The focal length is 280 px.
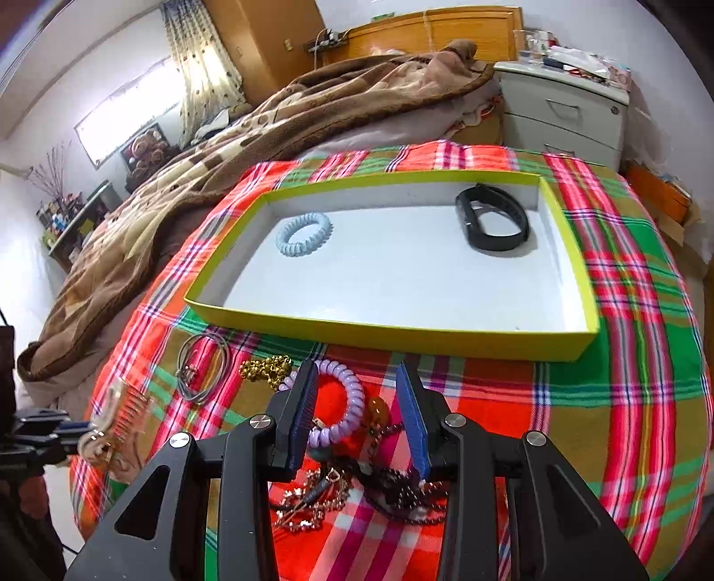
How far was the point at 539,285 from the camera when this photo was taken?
0.497ft

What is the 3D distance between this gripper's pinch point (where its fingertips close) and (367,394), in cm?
2.2

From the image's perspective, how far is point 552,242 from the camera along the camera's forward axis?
0.16 m

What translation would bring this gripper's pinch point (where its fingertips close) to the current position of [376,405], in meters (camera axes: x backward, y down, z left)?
(-0.008, 0.018, -0.010)

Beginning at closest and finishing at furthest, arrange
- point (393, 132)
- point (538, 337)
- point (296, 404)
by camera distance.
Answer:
point (296, 404) → point (538, 337) → point (393, 132)

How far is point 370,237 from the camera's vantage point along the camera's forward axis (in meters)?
0.22

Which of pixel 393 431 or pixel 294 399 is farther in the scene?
pixel 393 431

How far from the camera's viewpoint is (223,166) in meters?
0.48

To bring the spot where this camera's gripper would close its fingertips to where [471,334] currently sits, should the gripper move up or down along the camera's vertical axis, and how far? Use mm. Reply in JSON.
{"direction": "up", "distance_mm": 20}

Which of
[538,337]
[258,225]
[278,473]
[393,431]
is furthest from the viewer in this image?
[258,225]

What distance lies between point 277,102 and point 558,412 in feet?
4.65

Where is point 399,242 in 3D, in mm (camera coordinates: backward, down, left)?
(-208, -45, -34)

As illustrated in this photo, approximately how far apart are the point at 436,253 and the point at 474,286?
0.04 metres

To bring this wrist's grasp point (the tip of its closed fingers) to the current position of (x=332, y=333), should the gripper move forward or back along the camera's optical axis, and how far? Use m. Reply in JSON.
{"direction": "forward", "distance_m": 0.024}

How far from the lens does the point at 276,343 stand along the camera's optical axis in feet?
0.60

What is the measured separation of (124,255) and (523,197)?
2.905 ft

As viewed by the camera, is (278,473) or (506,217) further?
(506,217)

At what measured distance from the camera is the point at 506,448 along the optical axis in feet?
0.22

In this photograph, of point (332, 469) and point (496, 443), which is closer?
point (496, 443)

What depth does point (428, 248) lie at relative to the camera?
7.71 inches

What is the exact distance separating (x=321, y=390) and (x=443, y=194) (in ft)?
0.61

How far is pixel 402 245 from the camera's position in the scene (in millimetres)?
205

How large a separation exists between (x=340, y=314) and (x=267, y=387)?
0.224 ft

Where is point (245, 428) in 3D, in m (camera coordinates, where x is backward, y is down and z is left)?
(-0.072, 0.039, 0.033)

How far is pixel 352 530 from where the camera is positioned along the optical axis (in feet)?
0.33

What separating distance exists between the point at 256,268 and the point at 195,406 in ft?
0.43

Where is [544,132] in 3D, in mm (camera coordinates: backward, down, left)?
(-529, -475, -536)
